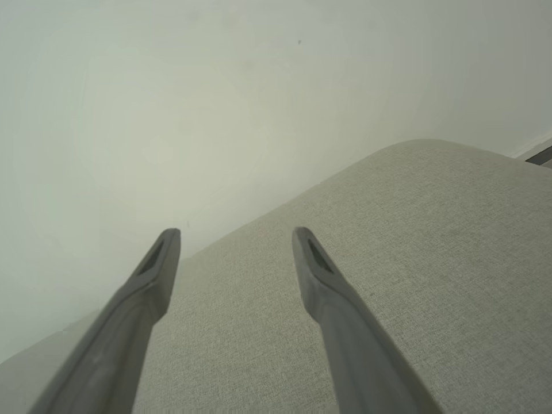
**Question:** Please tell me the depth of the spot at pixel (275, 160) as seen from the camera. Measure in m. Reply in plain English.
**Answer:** The depth of the spot at pixel (275, 160) is 0.589 m.

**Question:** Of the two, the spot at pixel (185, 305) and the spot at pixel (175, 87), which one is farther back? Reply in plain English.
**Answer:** As for the spot at pixel (185, 305) and the spot at pixel (175, 87), the farther away is the spot at pixel (175, 87).

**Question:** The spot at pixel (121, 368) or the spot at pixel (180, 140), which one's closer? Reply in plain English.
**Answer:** Of the spot at pixel (180, 140) and the spot at pixel (121, 368), nearest the camera position is the spot at pixel (121, 368).

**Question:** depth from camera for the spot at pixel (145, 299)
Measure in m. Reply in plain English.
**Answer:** The camera sees the spot at pixel (145, 299) at a depth of 0.074 m.

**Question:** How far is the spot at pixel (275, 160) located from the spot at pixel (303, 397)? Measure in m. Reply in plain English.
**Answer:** The actual distance between the spot at pixel (275, 160) and the spot at pixel (303, 397) is close to 0.447 m.

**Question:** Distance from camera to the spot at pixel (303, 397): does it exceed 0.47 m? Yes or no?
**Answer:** no

